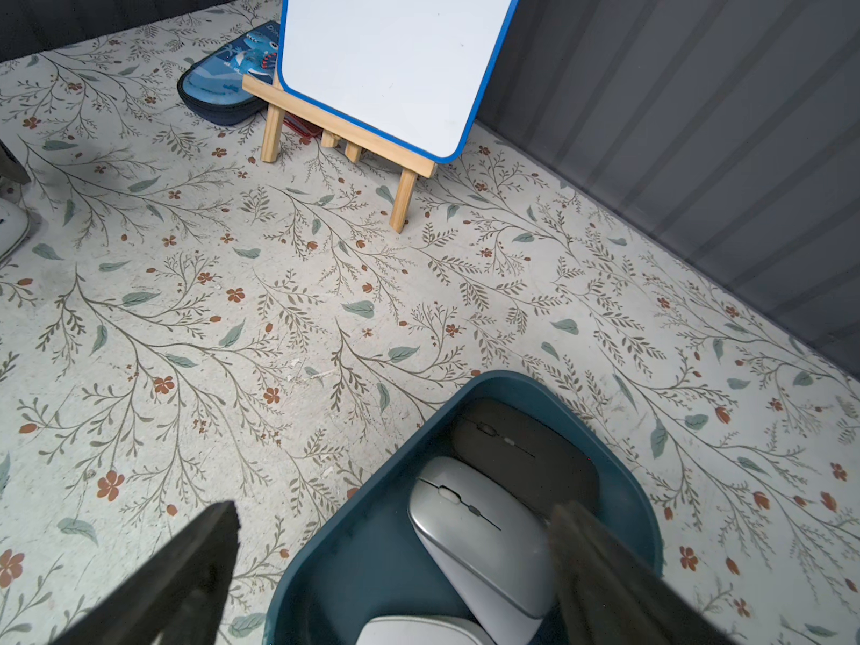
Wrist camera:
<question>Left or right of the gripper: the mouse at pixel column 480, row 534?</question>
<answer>Right</answer>
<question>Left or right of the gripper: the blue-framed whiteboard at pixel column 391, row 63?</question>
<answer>Left</answer>
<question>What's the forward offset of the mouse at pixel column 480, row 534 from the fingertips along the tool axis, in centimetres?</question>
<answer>9.0 centimetres</answer>
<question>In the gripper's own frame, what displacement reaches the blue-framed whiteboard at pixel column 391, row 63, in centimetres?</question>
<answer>Left 1.1 centimetres; up 13.4 centimetres; forward 33.5 centimetres</answer>
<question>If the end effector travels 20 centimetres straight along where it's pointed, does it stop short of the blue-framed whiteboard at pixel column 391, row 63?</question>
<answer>Yes</answer>
